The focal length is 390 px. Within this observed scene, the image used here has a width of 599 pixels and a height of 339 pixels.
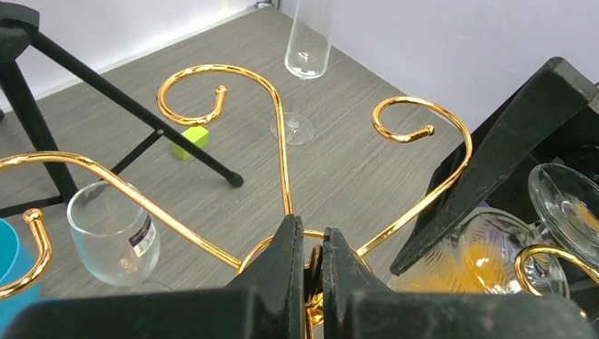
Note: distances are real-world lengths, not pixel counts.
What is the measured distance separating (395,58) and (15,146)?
0.661m

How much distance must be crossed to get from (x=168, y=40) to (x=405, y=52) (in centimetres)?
45.5

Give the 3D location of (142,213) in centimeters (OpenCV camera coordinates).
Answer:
(-11.0, 3.1, 28.3)

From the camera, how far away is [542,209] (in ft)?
0.488

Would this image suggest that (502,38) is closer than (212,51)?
Yes

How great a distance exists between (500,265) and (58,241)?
487 mm

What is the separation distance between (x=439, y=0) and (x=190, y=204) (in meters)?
0.545

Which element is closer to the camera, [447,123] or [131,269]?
[131,269]

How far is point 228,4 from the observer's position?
32.54 inches

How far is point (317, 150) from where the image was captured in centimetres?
63.7

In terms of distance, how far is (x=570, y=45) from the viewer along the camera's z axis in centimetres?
58.5

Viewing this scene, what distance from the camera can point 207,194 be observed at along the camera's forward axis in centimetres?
55.1

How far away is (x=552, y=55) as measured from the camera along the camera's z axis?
23.90 inches

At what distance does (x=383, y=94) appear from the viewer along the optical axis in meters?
0.759

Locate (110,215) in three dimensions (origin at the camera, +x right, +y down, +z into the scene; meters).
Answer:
(-0.131, 0.033, 0.280)

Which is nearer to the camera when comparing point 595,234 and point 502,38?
point 595,234

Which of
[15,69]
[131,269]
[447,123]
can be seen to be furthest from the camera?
[447,123]

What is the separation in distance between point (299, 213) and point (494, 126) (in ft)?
1.318

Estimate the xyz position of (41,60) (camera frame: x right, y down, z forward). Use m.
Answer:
(-0.378, -0.159, 0.604)

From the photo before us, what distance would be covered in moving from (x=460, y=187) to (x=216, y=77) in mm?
595

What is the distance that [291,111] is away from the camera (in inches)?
26.88

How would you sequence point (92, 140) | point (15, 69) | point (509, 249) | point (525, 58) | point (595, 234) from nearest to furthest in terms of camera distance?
1. point (595, 234)
2. point (509, 249)
3. point (15, 69)
4. point (92, 140)
5. point (525, 58)

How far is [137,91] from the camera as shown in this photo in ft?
2.142
